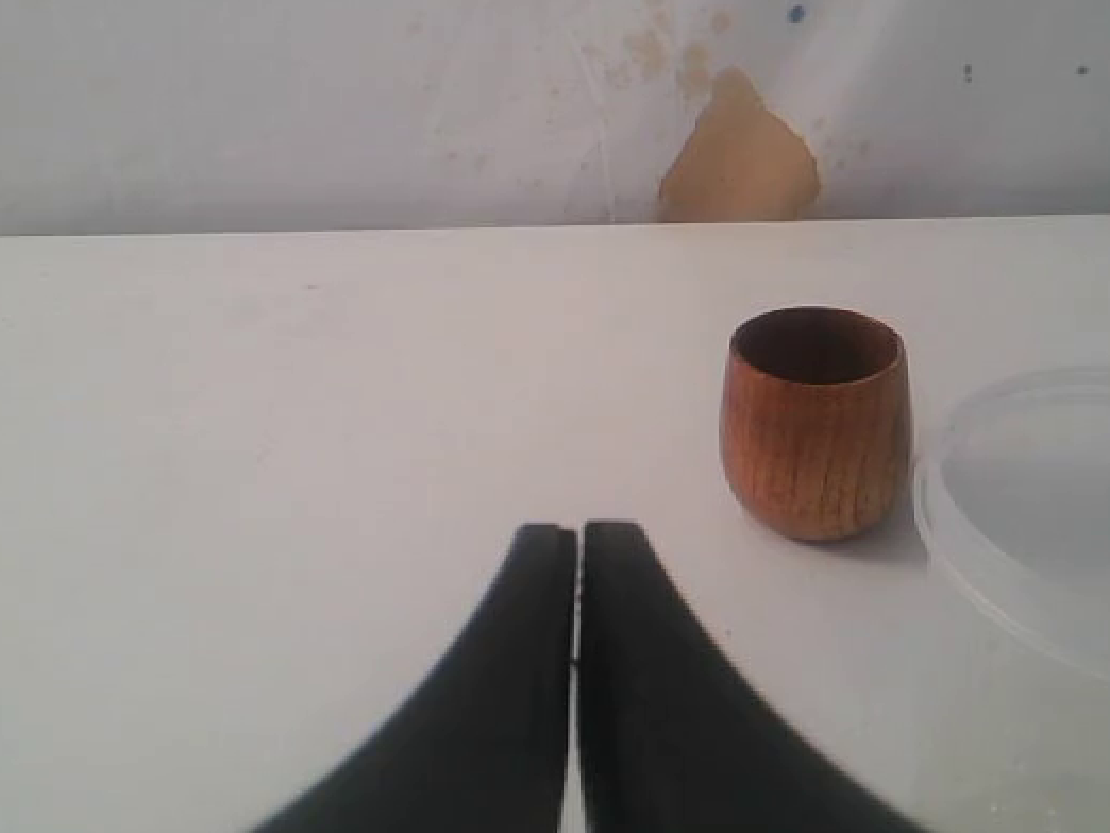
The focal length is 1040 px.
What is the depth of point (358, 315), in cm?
63.7
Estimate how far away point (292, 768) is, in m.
0.339
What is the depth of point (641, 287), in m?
0.648
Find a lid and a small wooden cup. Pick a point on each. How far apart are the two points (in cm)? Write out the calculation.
Lid: pixel (1081, 491), depth ≈ 43.9 cm
Small wooden cup: pixel (815, 421), depth ≈ 38.6 cm
Difference across the image ≈ 12.7 cm
Depth difference = 43.9 − 38.6 = 5.3 cm
Total distance = √(difference across the image² + depth difference²) = √(12.7² + 5.3²) = 13.8 cm
